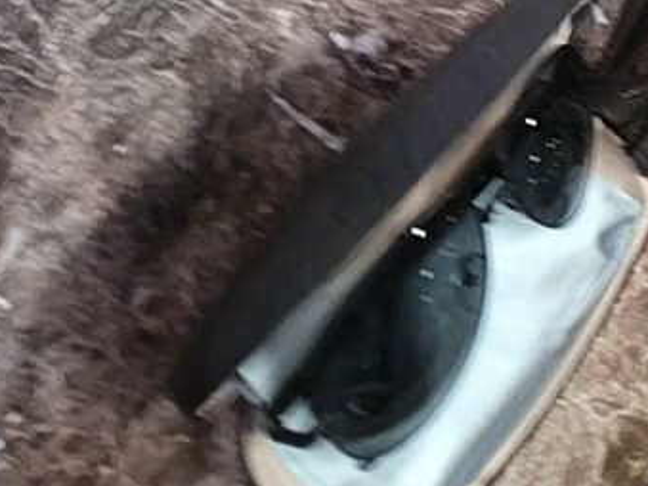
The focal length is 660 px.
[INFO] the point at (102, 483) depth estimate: 14.5 centimetres.
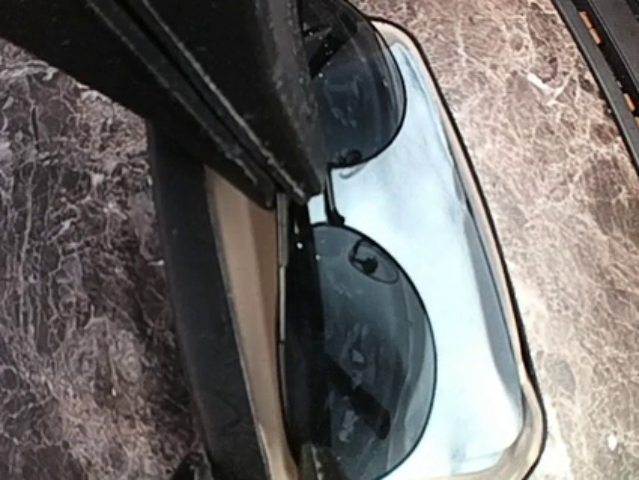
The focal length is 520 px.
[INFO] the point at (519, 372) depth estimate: 14.5 centimetres.
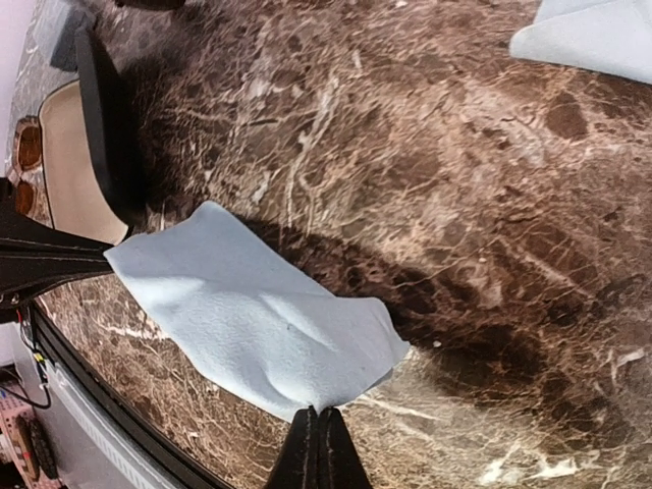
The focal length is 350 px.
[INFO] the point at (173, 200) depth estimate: 19.2 centimetres.
